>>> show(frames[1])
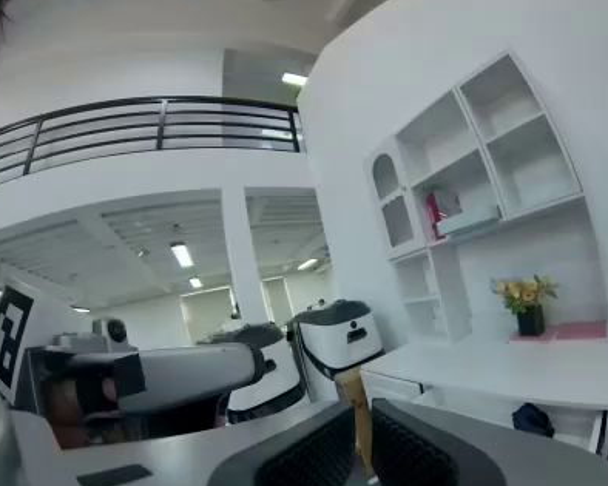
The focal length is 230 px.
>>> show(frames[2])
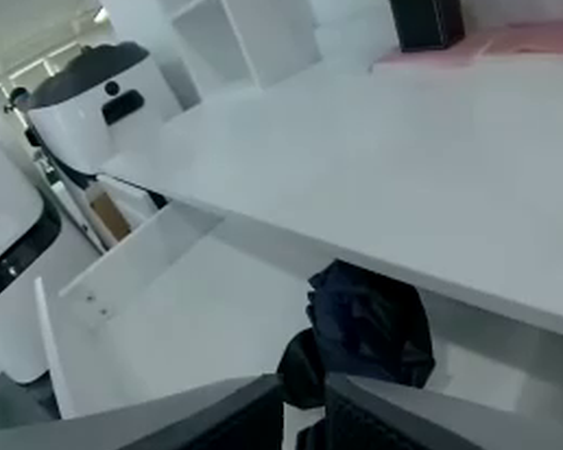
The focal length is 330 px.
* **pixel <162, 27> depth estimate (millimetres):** 1226
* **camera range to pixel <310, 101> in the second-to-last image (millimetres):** 2579
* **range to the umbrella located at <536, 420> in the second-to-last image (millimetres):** 267
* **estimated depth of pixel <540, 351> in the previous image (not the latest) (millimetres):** 468
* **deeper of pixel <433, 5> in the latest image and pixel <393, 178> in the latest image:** pixel <433, 5> in the latest image
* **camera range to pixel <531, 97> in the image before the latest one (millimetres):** 654
